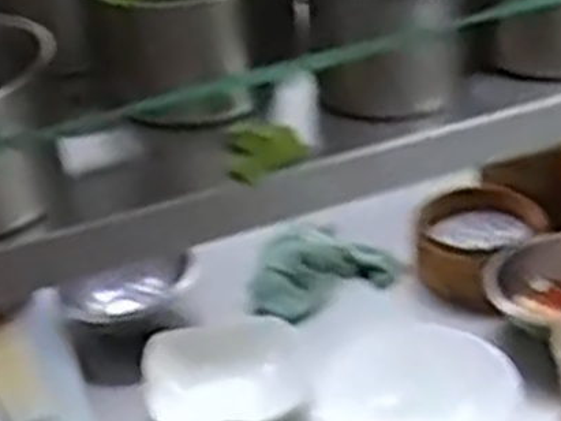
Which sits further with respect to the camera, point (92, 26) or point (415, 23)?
point (92, 26)

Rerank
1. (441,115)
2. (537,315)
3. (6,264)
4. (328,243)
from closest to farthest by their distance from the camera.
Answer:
(6,264) < (441,115) < (537,315) < (328,243)

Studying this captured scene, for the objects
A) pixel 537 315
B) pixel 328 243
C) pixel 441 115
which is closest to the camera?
pixel 441 115

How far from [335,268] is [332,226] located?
0.05 meters

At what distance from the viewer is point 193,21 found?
65.4cm

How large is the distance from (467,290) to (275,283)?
0.21 meters

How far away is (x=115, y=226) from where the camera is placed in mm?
624

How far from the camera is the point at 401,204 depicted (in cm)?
124.8

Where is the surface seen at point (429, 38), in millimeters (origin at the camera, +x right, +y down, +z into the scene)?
(88, -102, 646)

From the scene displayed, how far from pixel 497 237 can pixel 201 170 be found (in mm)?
571

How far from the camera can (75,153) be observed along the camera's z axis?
0.69 metres

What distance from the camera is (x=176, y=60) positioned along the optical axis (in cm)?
69.4

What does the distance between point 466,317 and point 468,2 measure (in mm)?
553

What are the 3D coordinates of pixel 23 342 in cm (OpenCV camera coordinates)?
(-26.1, 13.4, 110.6)

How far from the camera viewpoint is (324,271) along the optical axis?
3.873ft

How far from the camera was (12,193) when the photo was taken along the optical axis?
65.7 centimetres

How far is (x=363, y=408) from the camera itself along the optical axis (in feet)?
3.19

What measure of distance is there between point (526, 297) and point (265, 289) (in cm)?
27.2

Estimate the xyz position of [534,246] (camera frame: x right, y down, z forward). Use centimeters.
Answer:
(26.1, 3.7, 111.7)

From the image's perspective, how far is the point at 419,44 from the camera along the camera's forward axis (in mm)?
646

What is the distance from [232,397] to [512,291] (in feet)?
1.02

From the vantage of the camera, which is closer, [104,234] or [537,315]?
[104,234]
